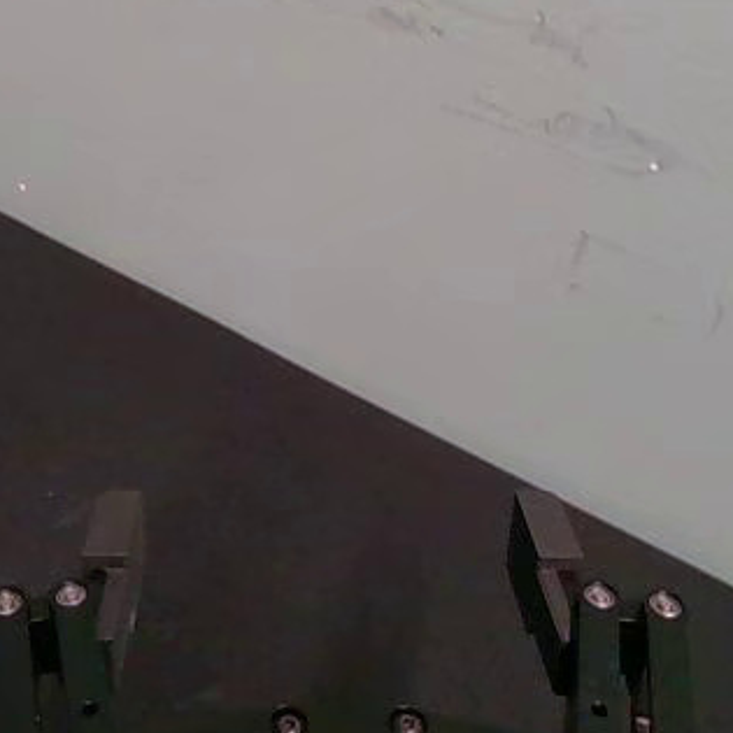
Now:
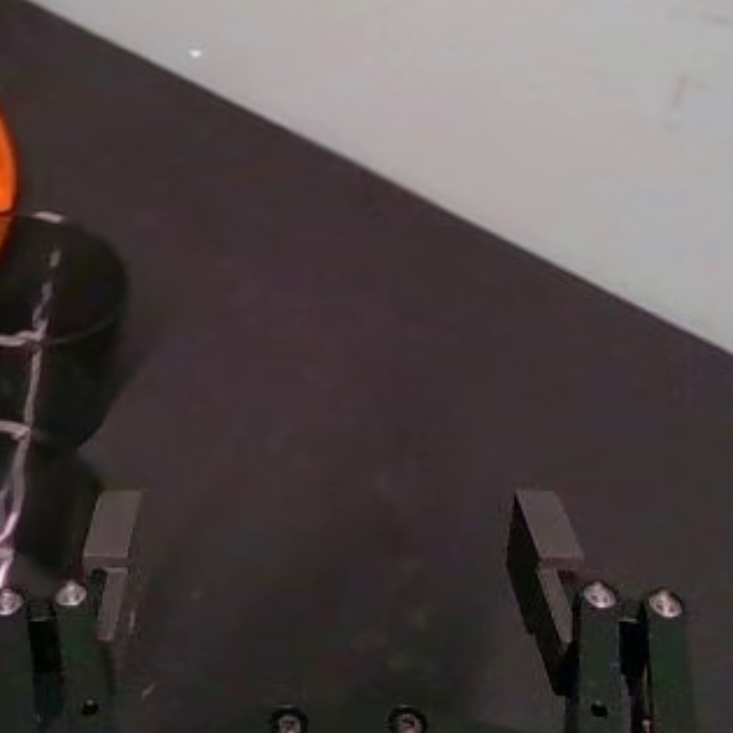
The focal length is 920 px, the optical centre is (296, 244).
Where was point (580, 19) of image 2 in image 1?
[472, 166]
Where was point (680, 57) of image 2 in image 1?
[583, 211]
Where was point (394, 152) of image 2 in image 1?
[257, 308]
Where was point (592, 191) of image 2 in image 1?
[485, 358]
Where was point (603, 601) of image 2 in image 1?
on the gripper
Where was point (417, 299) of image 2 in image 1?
[292, 502]
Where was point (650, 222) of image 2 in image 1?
[550, 392]
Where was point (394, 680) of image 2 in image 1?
out of view
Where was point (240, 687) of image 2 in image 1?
out of view
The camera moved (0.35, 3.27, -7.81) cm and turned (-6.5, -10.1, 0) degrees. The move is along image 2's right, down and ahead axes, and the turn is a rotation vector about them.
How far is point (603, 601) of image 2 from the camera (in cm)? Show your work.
Same point in image 1: it moves with the camera, so can't triangulate
Depth by eye ~ 15.1 cm
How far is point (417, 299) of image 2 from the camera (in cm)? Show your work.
Same point in image 1: (292, 502)
Lens distortion: small
With the camera's turn undone = (292, 502) rotated by (6.5, 10.1, 0) degrees = (454, 395)
Disparity in y = 395 - 299 = 96 px
Pixels from centre = 395 - 244 = 151 px
Depth = (focal length * move down - pixels from centre * move ahead) / disparity = (920 * 3.27 - 151 * (-7.81)) / 96 = (3008.4 - (-1179.31)) / 96 = 4187.71 / 96 = 43.6 cm
